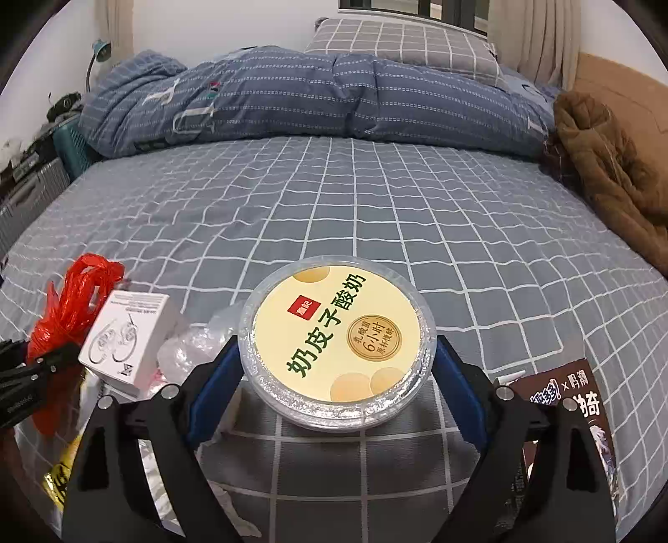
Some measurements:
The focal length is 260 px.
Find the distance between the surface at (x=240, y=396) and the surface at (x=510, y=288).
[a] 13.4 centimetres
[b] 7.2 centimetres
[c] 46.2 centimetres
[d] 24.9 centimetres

[d] 24.9 centimetres

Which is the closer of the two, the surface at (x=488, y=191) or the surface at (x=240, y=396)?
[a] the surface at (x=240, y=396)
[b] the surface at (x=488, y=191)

[a] the surface at (x=240, y=396)

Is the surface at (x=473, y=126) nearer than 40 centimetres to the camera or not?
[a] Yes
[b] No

[b] No

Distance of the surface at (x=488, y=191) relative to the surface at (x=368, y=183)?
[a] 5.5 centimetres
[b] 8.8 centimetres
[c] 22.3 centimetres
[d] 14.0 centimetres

[c] 22.3 centimetres

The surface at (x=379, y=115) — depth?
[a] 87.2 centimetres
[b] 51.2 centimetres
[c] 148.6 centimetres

[b] 51.2 centimetres

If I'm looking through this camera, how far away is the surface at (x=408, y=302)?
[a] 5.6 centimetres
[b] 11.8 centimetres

[b] 11.8 centimetres

